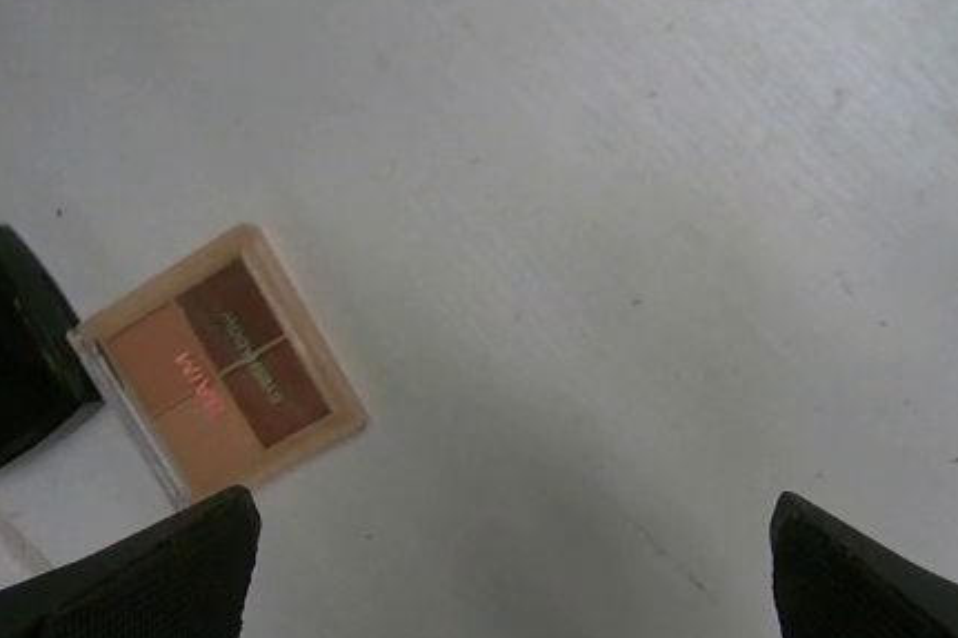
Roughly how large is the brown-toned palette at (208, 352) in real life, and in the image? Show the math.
True size ≈ 6.7 cm
Opposite edges: (163, 276), (277, 469)
Size in the image = √((277 - 163)² + (469 - 276)²) = 224 px
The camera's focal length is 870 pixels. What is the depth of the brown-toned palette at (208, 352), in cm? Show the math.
Distance from the camera = focal length × true size / size in the image = 870 × 6.7 / 224 = 26.0 cm
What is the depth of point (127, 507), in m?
0.282
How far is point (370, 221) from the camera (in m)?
0.255
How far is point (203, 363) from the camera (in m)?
0.263
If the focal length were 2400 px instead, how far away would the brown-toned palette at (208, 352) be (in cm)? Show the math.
Distance from the camera = focal length × true size / size in the image = 2400 × 6.7 / 224 = 71.8 cm
